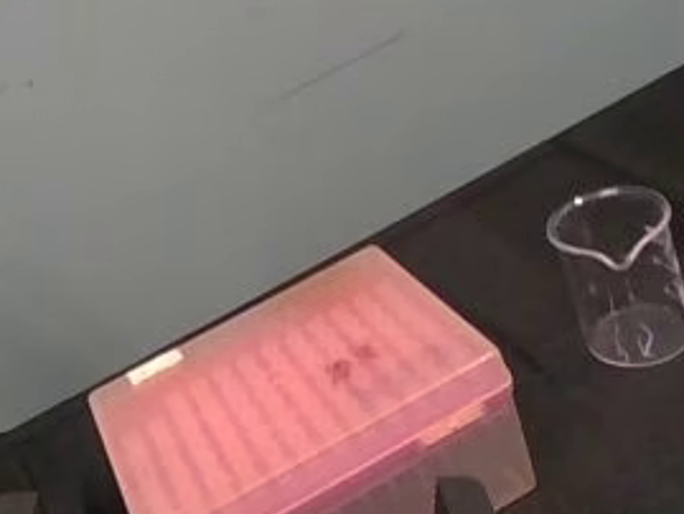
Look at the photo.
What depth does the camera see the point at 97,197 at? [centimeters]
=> ~65.9 cm
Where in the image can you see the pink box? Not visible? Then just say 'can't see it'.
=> 298,431
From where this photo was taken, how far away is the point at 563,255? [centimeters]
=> ~34.3 cm
